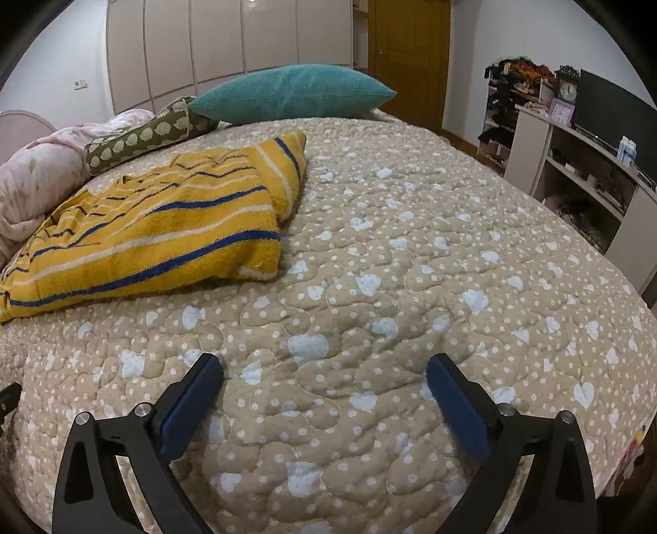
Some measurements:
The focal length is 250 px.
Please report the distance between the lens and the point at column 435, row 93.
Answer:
2.073 m.
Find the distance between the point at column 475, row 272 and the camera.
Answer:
0.138 m.
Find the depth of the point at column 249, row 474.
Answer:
0.070 m.
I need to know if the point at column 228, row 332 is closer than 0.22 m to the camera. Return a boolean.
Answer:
True
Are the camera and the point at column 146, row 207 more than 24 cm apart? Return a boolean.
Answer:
False
